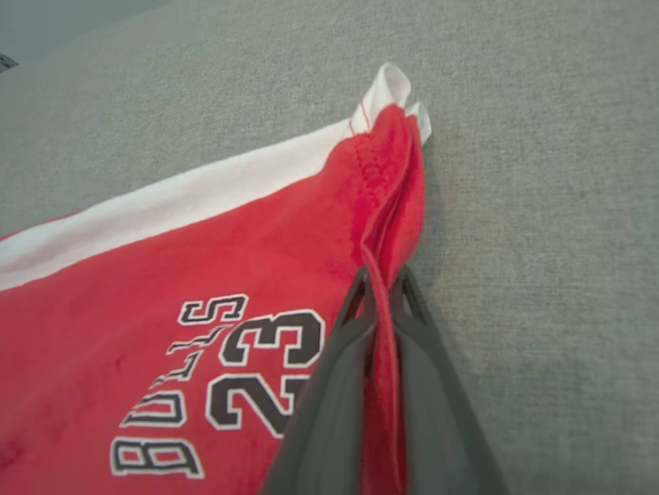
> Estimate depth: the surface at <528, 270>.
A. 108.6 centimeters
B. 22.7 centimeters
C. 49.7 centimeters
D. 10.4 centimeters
D
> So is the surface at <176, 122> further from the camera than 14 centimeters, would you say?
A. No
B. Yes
B
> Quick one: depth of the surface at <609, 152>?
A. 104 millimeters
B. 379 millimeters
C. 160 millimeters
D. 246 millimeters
A
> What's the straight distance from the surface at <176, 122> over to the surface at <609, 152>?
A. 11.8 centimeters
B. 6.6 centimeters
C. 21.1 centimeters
C
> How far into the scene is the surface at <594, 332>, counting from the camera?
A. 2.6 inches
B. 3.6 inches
B
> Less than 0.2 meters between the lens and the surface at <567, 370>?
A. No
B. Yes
B
